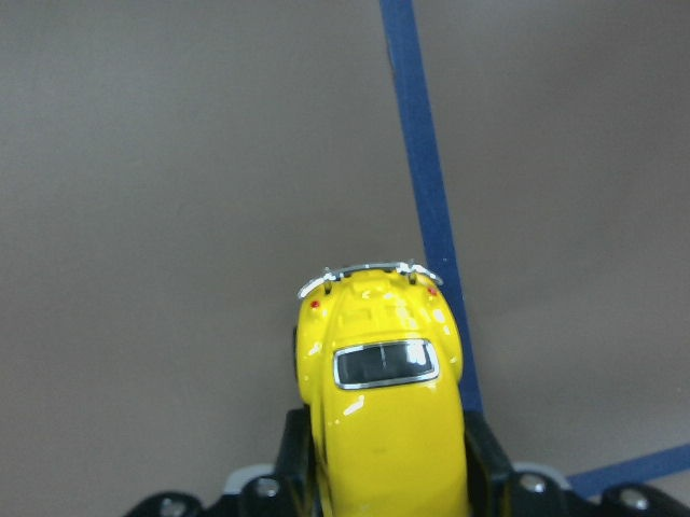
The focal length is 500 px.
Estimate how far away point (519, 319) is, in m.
0.17
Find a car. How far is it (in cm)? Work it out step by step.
Position in the image: (380, 350)
Edges: (300, 395), (457, 388)
Size in the image = √((457 − 300)² + (395 − 388)²) = 157 px
Physical size ≈ 4.3 cm
Depth = focal length × physical size / size in the image = 500 × 4.3 / 157 = 13.7 cm
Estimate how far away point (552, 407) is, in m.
0.17
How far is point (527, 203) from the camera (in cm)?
16.5
